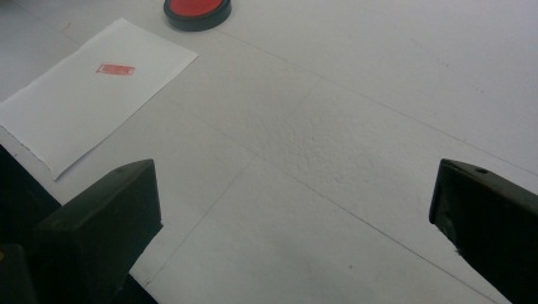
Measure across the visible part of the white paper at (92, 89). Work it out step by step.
Physical span: about 14.8 cm
Edge pixels: (23, 145), (157, 37)
Apparent span = sqrt((157 - 23)^2 + (145 - 37)^2) = 172 px
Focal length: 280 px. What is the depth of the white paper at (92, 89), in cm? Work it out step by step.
Depth = focal length * physical span / apparent span = 280 * 14.8 / 172 = 24.1 cm
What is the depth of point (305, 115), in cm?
21.4
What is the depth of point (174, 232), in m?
0.17
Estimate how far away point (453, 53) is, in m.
0.24
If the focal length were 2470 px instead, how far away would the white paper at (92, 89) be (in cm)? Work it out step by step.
Depth = focal length * physical span / apparent span = 2470 * 14.8 / 172 = 212.5 cm
